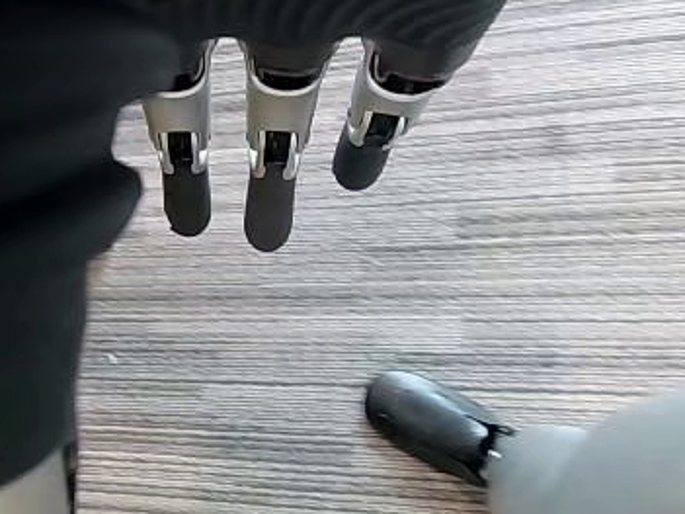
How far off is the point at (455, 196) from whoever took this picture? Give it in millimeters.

The camera is 575 millimeters from the point at (455, 196).

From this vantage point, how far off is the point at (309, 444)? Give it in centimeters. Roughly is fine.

Depth: 54 centimeters.

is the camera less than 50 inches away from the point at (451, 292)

yes

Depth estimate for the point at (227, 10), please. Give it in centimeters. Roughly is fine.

Roughly 7 centimeters.

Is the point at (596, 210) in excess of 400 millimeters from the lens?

yes

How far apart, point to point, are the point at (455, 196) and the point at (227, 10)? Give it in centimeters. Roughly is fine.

They're about 52 centimeters apart.

